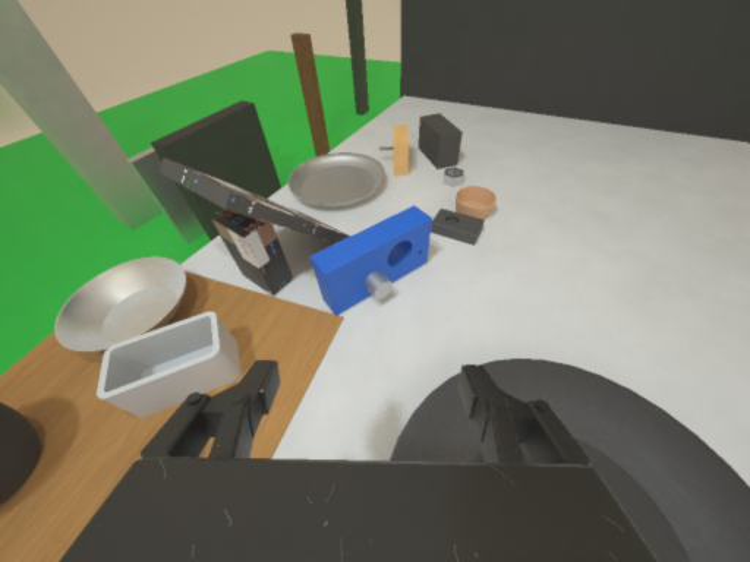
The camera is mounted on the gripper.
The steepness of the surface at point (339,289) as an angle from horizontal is 90°.
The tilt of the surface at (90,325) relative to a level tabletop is 47°.
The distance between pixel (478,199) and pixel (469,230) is 10 centimeters.
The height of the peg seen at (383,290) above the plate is 2 centimeters.
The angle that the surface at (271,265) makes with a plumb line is 0°.
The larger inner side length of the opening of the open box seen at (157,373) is 9 centimeters.
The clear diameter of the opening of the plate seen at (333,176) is 17 centimeters.
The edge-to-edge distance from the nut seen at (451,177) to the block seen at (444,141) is 3 centimeters.
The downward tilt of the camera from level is 49°.
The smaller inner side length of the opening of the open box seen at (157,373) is 4 centimeters.
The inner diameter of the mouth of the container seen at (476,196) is 6 centimeters.
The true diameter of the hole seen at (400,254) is 4 centimeters.
